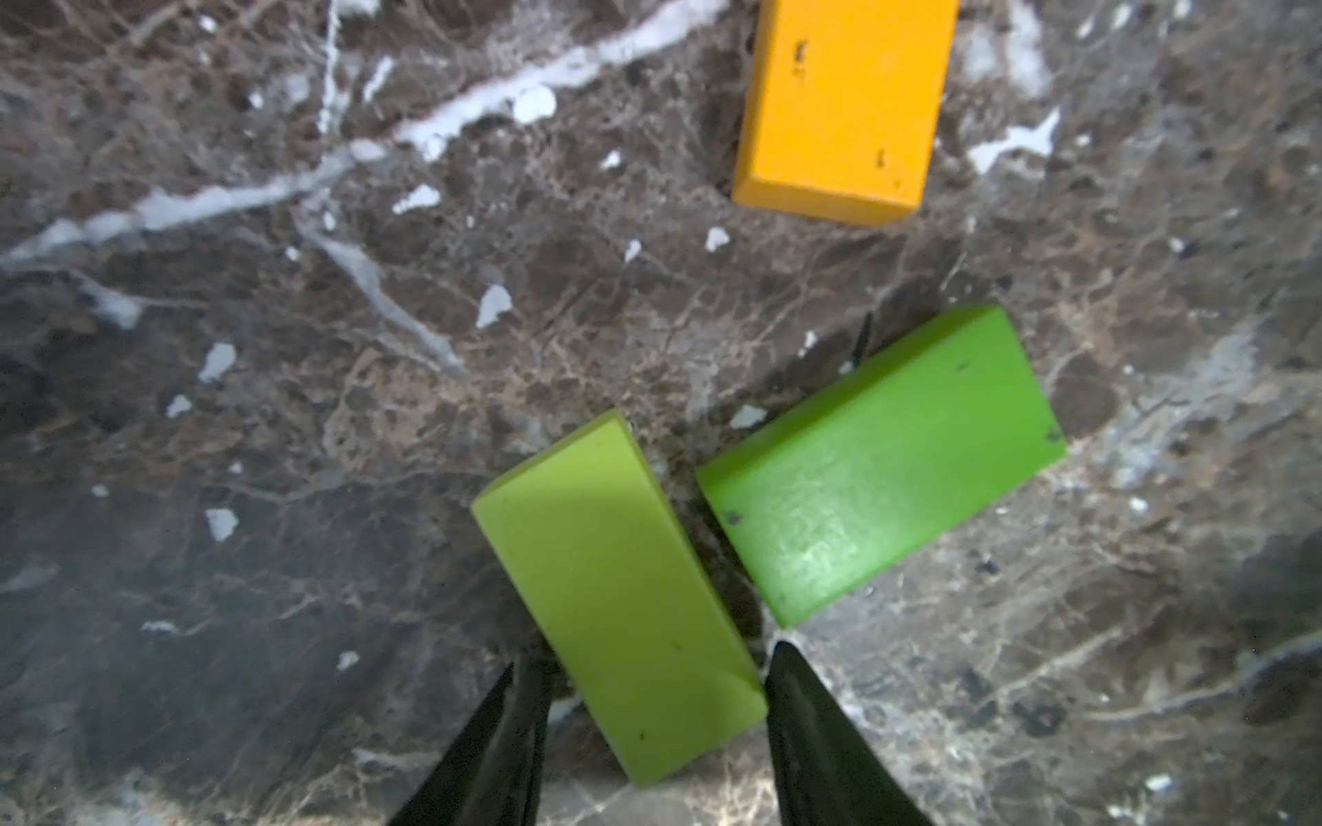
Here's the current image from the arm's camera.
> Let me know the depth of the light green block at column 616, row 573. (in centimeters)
8.2 cm
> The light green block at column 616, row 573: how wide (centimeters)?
3.0 cm
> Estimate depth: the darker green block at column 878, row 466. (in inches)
3.2 in
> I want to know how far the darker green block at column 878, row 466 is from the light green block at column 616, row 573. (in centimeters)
4.9 cm
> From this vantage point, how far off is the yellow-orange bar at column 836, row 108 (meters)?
0.074 m
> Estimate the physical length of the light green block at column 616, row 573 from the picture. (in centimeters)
6.2 cm
